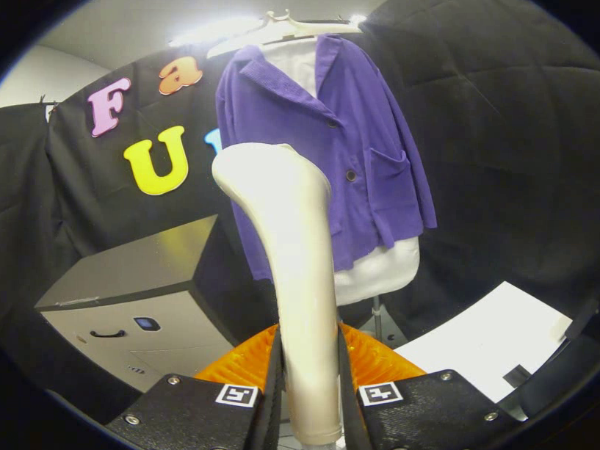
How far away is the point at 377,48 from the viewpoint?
87.7 centimetres

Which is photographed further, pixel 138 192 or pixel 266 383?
pixel 138 192

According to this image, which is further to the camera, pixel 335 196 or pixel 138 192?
pixel 138 192

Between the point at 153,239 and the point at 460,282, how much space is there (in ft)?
3.784

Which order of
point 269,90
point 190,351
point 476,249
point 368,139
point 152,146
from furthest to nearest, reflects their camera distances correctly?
point 152,146 → point 476,249 → point 368,139 → point 269,90 → point 190,351

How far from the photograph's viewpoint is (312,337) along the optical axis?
111 millimetres

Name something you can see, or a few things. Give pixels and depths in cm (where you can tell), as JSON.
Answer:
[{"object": "white bench", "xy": [484, 338], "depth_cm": 36.4}, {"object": "small black tag", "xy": [518, 376]}, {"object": "steamer", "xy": [293, 244], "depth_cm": 13.1}, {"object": "grey cabinet", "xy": [139, 302], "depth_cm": 29.0}]

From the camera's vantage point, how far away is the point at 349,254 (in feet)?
1.576

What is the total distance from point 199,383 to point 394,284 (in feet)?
1.780

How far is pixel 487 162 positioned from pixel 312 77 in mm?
650

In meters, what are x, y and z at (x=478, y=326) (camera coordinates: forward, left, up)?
(0.404, -0.421, -0.279)

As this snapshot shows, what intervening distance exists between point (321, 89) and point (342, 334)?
48.7cm

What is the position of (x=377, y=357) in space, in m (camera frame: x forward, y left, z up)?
(0.093, -0.036, -0.072)

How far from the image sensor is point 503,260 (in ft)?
2.057

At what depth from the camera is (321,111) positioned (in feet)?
1.354

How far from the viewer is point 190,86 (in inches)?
33.03

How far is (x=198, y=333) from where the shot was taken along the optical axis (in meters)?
0.322

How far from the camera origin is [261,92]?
41.0 centimetres
